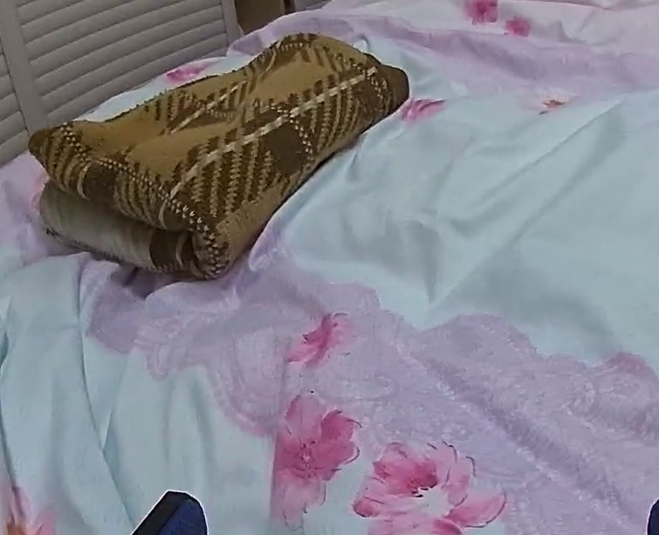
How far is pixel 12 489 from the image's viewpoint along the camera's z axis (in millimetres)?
206

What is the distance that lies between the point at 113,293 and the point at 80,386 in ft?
0.273

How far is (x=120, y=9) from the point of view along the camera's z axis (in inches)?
43.02

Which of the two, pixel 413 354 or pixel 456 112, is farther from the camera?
pixel 456 112

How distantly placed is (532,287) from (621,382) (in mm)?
68

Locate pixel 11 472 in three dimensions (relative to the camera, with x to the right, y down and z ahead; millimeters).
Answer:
(-158, 89, 213)

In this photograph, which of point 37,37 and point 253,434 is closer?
point 253,434

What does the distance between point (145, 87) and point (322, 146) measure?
32.9 cm

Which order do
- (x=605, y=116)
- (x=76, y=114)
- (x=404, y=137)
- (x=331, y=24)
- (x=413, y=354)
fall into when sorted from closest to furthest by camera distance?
(x=413, y=354) → (x=605, y=116) → (x=404, y=137) → (x=331, y=24) → (x=76, y=114)

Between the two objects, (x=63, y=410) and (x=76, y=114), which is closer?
(x=63, y=410)

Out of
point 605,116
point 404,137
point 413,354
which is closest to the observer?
point 413,354

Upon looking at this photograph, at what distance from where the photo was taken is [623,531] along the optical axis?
0.146 metres

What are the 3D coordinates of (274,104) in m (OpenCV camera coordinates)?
(-0.038, -0.107, 0.341)

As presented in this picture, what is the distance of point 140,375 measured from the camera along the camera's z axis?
0.833ft

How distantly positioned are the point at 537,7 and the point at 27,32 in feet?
3.132

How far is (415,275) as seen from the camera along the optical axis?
0.289 meters

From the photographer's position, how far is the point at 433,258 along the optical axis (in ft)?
0.952

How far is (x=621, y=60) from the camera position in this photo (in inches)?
17.62

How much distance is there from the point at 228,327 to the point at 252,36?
53.3cm

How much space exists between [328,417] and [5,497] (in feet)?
0.545

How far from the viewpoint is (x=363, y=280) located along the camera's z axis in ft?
0.967

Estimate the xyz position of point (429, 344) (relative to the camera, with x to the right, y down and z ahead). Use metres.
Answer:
(0.046, 0.035, 0.241)

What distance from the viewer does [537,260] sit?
0.258 m
